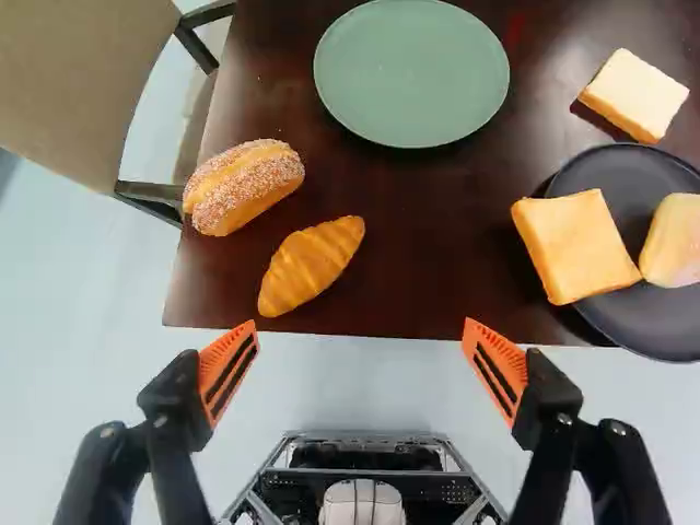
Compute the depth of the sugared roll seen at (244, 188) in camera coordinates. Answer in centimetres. 26.2 cm
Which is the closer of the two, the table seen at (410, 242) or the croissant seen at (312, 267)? The croissant
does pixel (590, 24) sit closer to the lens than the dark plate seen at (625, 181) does Nope
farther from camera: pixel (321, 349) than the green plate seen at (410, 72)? Yep
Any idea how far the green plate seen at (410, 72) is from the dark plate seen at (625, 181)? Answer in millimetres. 297 mm
